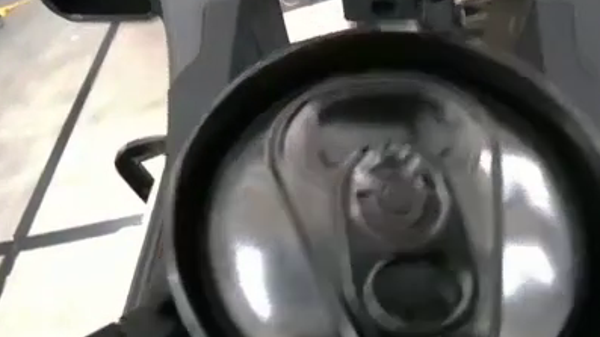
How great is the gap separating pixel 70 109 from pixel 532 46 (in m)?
2.741

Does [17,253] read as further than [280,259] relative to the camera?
Yes

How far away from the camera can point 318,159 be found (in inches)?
3.00

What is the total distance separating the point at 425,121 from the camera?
0.076 m

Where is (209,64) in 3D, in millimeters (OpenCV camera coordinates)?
(-19, -22, 107)

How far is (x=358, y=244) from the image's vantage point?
0.071m

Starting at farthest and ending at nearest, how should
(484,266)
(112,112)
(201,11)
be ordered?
(112,112) → (201,11) → (484,266)

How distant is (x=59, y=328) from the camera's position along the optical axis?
63.35 inches

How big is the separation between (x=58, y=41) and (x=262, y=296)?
11.675 feet

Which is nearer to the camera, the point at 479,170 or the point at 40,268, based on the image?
the point at 479,170

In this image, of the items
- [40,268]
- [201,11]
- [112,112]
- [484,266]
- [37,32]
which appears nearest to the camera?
[484,266]

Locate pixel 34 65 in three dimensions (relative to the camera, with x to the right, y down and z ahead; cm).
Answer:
(-156.0, -60.0, 303.3)

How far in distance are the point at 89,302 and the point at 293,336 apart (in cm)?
176.6

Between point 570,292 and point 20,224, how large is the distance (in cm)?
230.0

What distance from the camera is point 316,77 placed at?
8.2 cm

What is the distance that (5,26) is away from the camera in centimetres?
363.0

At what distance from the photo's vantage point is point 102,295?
5.409ft

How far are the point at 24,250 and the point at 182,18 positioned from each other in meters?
2.107

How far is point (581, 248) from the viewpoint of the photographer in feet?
0.240

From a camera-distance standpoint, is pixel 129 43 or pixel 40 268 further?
pixel 129 43

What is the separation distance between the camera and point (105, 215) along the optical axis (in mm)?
1909

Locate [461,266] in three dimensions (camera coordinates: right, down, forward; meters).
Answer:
(0.024, 0.014, 0.069)

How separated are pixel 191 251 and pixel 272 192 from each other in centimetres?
1.6
